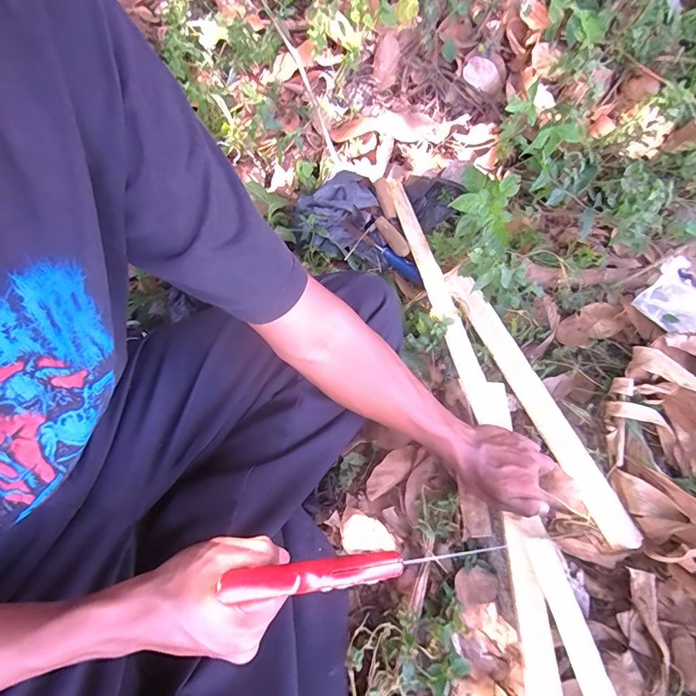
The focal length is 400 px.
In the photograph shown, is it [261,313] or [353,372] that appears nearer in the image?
[261,313]

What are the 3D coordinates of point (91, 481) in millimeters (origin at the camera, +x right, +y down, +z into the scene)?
(-242, 126, 377)

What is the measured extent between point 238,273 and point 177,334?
0.626 feet

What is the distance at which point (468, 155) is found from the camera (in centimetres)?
78.0

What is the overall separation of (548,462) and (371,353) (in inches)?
11.39

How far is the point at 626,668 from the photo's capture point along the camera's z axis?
42.1 cm

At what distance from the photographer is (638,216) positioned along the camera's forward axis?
57.4 cm

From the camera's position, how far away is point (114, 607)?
0.260 m

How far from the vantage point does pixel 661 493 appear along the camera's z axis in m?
0.518

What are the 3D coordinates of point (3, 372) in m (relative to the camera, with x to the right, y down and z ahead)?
(-0.236, 0.017, 0.274)

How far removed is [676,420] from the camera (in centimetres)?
56.6

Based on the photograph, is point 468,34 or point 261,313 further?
point 468,34

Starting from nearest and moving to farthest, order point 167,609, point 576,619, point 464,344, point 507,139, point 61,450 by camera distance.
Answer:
1. point 167,609
2. point 61,450
3. point 576,619
4. point 464,344
5. point 507,139

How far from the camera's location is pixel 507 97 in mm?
844

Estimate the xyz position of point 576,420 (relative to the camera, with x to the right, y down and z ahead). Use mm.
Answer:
(339, 108, 593)

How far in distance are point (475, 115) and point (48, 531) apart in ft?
3.239

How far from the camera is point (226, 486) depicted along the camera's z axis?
421mm

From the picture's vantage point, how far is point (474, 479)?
473 millimetres

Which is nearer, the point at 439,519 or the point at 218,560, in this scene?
the point at 218,560

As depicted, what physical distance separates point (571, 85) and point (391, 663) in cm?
104.0

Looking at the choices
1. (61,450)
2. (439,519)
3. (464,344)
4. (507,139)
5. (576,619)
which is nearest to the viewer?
(61,450)

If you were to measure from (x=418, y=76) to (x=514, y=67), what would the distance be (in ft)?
0.703

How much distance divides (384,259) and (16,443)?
55.9cm
